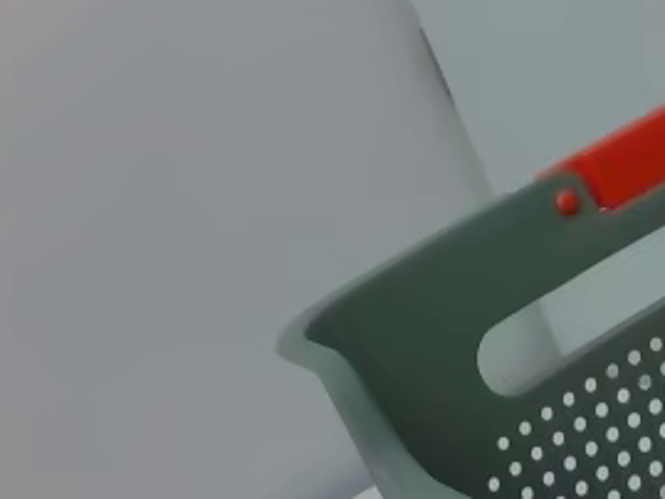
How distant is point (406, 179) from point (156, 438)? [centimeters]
21.1cm

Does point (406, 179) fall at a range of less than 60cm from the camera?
Nope

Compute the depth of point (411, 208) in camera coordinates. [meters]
0.909m

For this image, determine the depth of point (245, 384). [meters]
0.889m

